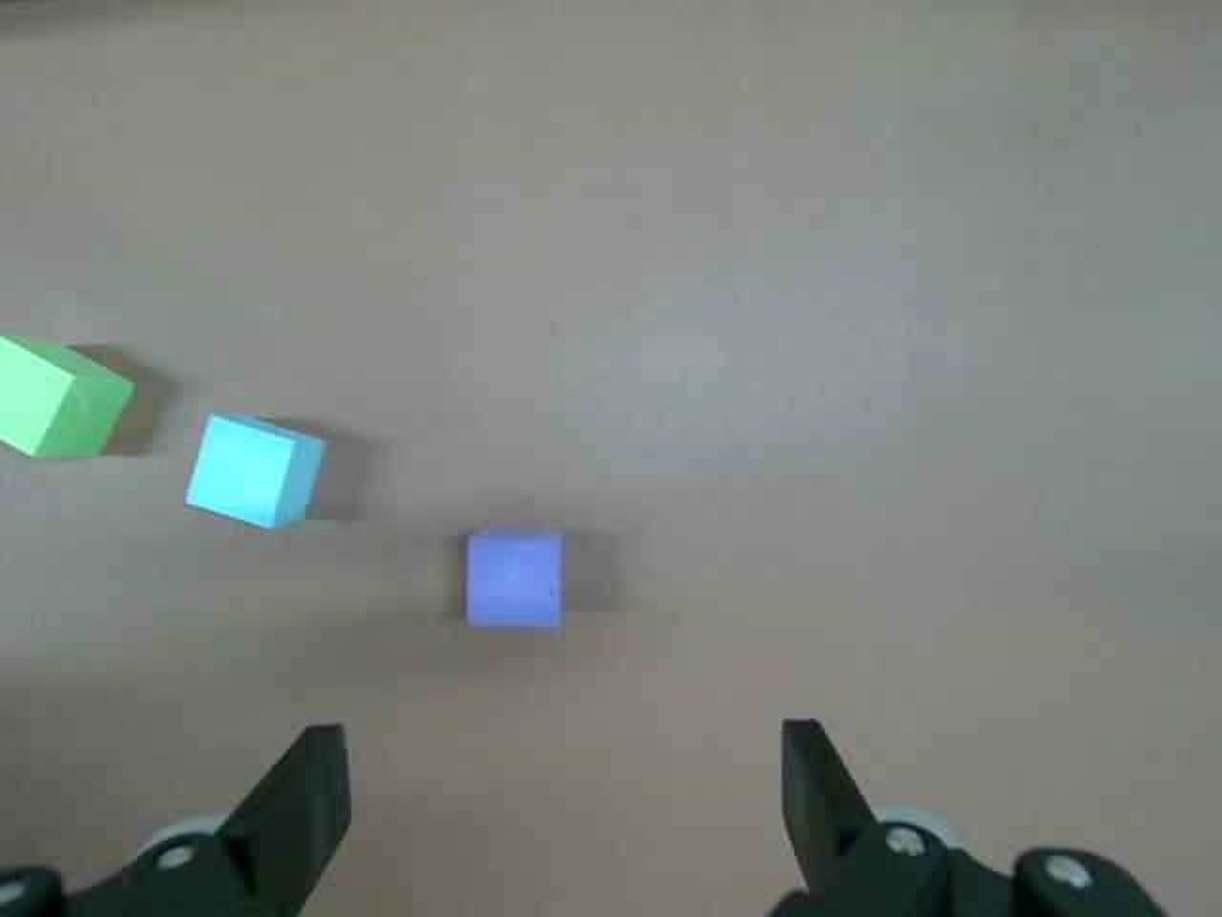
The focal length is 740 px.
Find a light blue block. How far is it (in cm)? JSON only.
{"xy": [256, 470], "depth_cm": 48.5}
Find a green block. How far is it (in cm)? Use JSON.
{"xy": [62, 396], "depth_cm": 48.2}
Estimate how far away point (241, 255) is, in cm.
54.0
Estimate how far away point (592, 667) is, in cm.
55.2
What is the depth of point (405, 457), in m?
0.546
